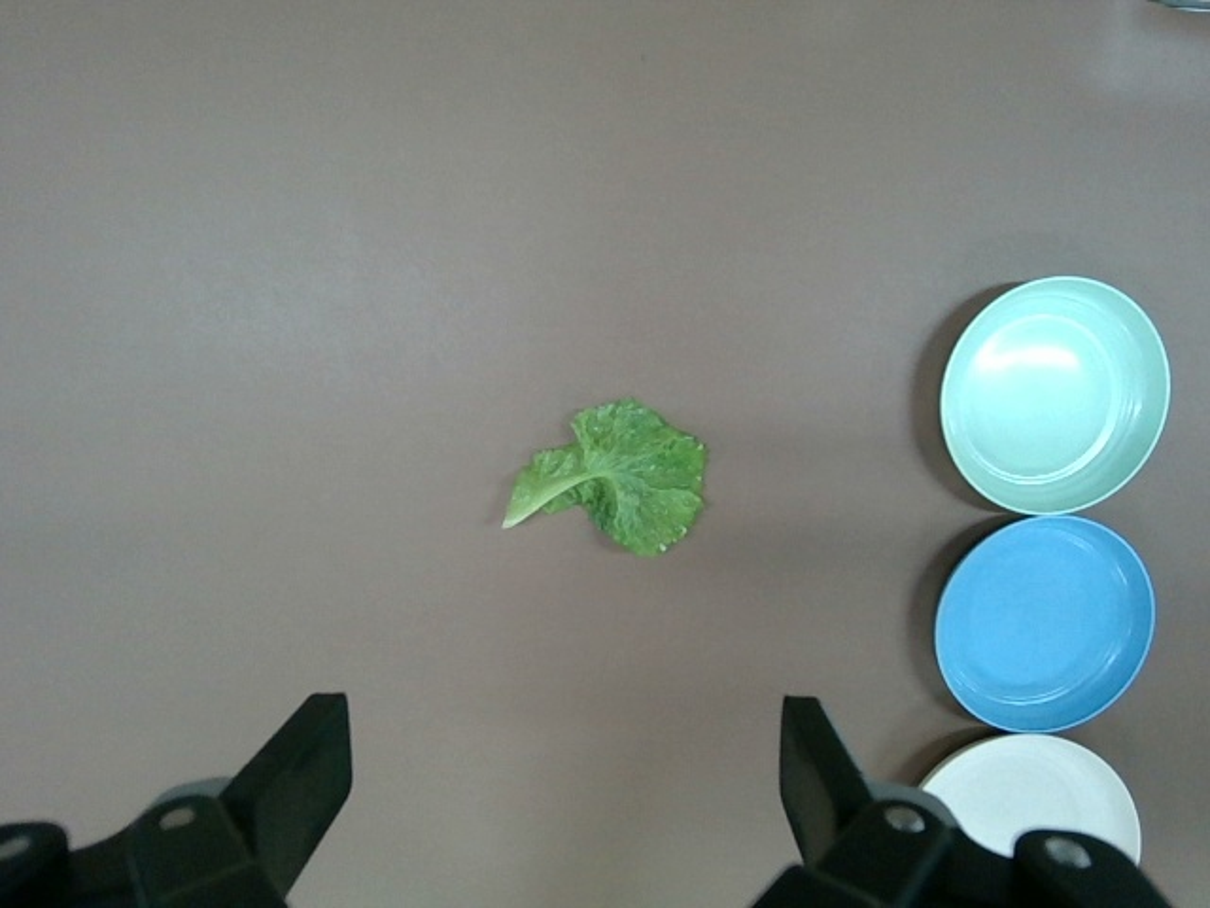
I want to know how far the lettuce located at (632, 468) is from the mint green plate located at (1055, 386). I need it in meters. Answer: 0.369 m.
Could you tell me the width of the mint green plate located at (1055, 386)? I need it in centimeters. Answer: 19.6 cm.
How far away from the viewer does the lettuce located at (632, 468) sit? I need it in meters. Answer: 0.599 m.
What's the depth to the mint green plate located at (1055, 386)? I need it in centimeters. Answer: 62.0 cm.
